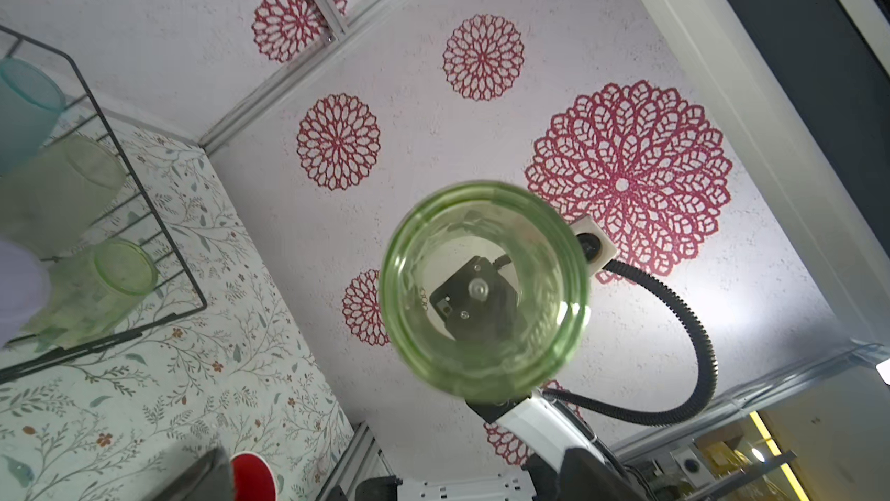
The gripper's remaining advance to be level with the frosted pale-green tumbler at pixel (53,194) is 28cm.
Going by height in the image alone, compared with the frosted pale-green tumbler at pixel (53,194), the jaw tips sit lower.
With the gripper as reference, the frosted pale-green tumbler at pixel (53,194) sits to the left.
